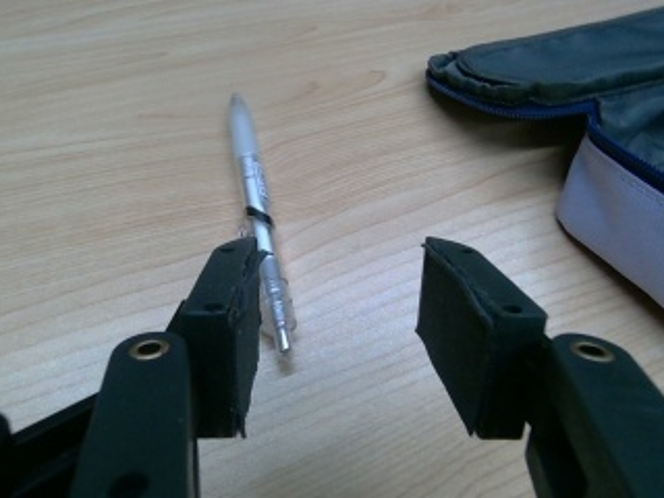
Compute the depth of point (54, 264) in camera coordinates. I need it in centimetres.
16.7 centimetres.

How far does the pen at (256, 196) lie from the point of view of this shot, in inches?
7.3 inches.

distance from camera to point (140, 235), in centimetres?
17.9 centimetres.

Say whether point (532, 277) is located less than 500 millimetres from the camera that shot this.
Yes.

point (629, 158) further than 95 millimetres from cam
Yes.

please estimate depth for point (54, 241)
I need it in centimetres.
17.3 centimetres.

